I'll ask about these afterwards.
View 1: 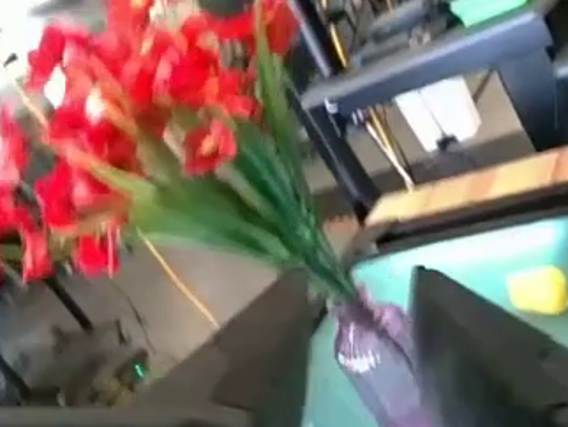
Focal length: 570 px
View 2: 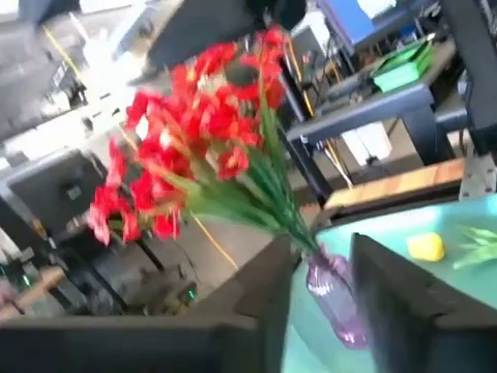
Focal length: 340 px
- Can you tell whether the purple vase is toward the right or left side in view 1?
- right
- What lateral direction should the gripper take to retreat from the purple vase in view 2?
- left
